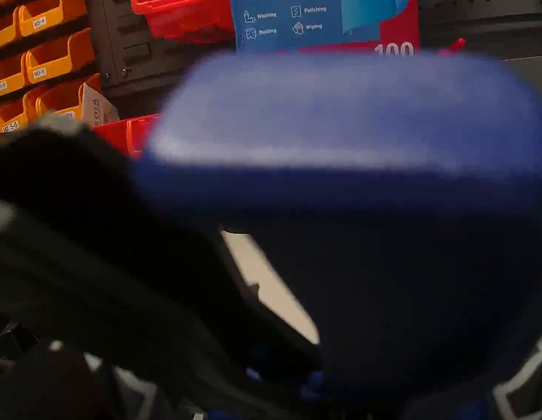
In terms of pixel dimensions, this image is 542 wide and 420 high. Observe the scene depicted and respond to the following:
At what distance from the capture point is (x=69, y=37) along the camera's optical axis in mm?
528

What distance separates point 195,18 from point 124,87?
257mm

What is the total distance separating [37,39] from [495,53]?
0.74m

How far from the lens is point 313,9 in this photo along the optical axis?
0.32 metres

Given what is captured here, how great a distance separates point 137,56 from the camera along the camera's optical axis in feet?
1.92

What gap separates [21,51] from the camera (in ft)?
1.91

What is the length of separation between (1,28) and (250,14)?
52.1 cm

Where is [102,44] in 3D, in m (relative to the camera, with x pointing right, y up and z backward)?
(-0.287, 0.273, -0.590)

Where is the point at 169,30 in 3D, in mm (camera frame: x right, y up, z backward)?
(-126, 214, -426)

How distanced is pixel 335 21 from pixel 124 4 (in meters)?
0.41

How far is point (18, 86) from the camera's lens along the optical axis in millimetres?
563

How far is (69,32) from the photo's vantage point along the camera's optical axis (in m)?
0.58

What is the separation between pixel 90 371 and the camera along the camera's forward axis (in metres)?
0.07

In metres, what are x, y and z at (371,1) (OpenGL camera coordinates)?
(0.089, 0.193, -0.307)

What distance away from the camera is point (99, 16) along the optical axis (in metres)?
0.57

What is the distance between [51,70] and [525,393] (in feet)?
2.19

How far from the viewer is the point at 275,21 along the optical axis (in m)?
0.33
